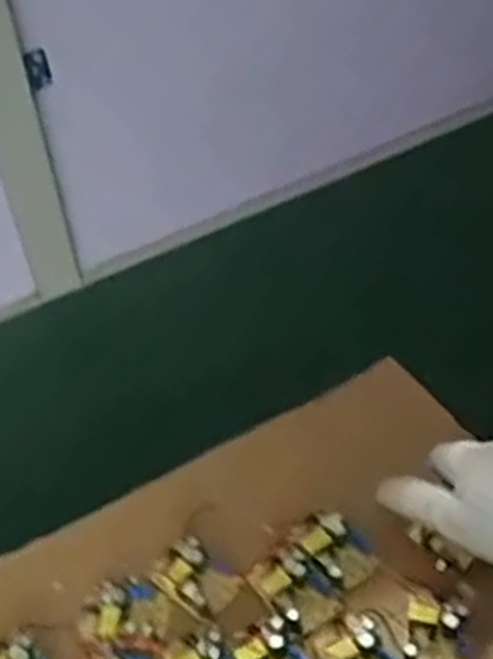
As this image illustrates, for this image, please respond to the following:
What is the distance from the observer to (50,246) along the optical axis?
92.0 centimetres

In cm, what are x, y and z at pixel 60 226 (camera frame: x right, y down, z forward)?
(-17.5, -9.7, 91.2)

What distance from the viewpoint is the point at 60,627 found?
1.872 feet

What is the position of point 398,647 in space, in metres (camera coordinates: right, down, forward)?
(0.083, 0.174, 0.545)

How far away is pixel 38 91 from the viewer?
2.719 ft

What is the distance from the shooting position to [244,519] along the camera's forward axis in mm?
613

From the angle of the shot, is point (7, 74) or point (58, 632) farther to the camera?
point (7, 74)

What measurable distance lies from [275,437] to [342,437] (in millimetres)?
45

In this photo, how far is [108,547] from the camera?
23.86 inches

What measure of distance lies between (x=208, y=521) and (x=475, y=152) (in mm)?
639

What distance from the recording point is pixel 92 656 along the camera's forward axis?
55.3 centimetres

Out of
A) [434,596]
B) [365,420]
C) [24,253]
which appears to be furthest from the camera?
[24,253]

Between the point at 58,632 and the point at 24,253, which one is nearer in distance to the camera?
the point at 58,632

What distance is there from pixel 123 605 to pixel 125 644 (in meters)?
0.02

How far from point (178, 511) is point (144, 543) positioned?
0.03 metres

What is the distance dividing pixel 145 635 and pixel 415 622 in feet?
0.50

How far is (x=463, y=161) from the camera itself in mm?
1100

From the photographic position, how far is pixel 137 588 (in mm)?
583

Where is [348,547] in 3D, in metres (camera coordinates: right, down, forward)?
(0.061, 0.130, 0.592)

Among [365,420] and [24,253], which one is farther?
[24,253]

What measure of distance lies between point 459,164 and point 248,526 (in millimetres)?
628

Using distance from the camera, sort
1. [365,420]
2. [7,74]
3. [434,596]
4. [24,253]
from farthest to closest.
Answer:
[24,253] > [7,74] > [365,420] > [434,596]

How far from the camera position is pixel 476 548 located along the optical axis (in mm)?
546
